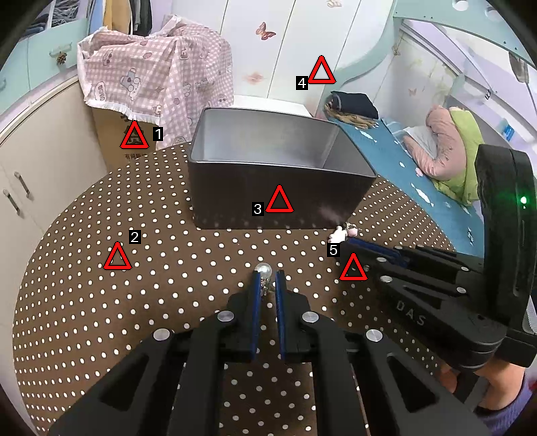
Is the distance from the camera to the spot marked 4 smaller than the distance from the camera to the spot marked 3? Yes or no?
No
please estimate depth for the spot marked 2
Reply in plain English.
The distance from the camera to the spot marked 2 is 13.6 cm.
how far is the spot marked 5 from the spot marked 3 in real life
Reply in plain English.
In the real scene, the spot marked 3 and the spot marked 5 are separated by 8.2 cm, point to point.
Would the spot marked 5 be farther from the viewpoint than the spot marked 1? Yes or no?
No
